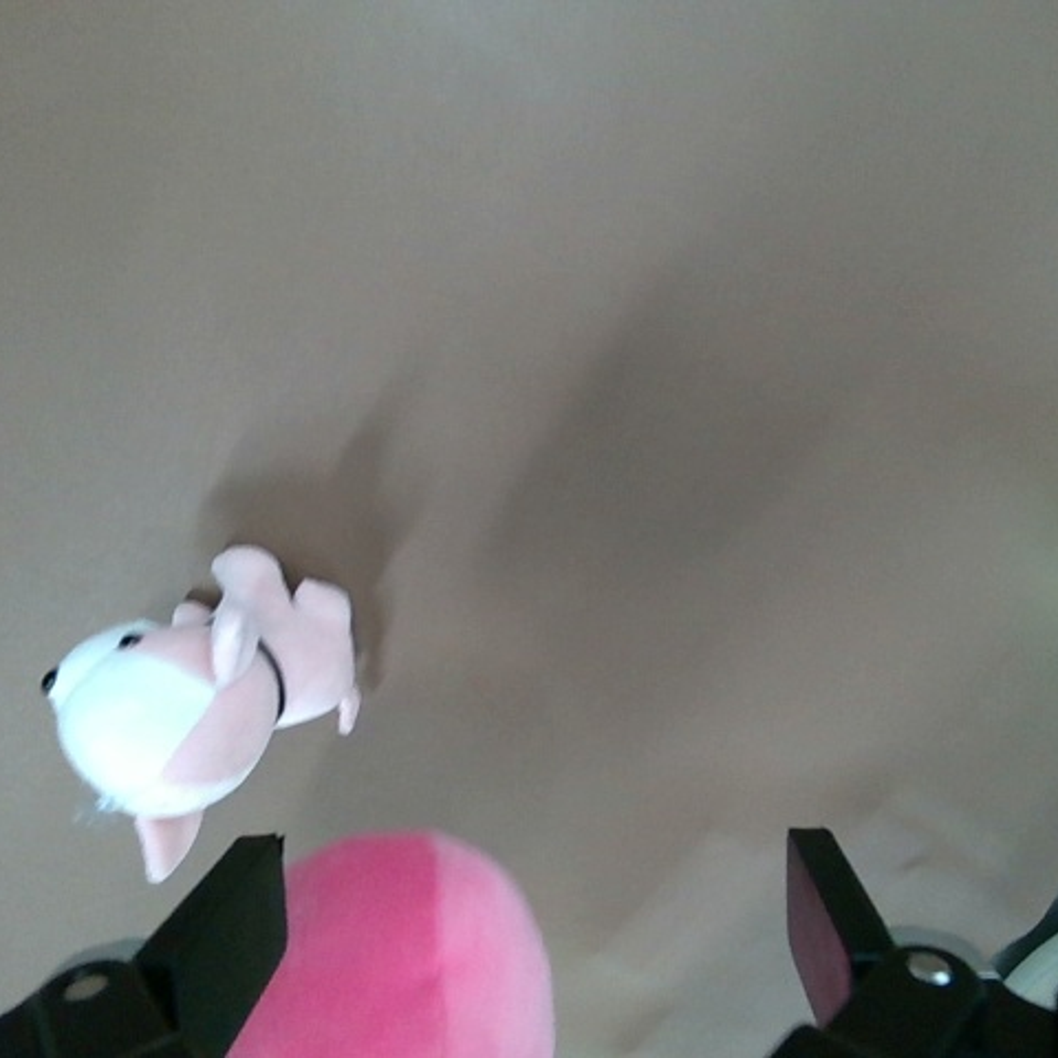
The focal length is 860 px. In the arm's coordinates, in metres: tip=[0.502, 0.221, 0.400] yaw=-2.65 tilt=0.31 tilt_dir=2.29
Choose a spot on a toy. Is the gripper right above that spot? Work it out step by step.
Toy: pixel (173, 710)
Spot straight below the gripper: (518, 362)
Offset right in the image ≈ -0.183 m
Offset up in the image ≈ -0.136 m
Image right, in the arm's axes = (cos(yaw), sin(yaw)) = (cos(-2.65), sin(-2.65)) = (-0.882, -0.472)
Image up, in the arm's axes = (-sin(yaw), cos(yaw)) = (0.472, -0.882)
Move = offset right * image right + offset up * image up = -0.183 * (-0.882, -0.472) + (-0.136) * (0.472, -0.882) = (0.097, 0.206) m
Goal = tip + move = (0.502, 0.221) + (0.097, 0.206) = (0.599, 0.427) m
Length of the move = sqrt(0.097^2 + 0.206^2) = 0.228 m
Lined up (within 0.02 m)? 0.228 >= 0.02, so no
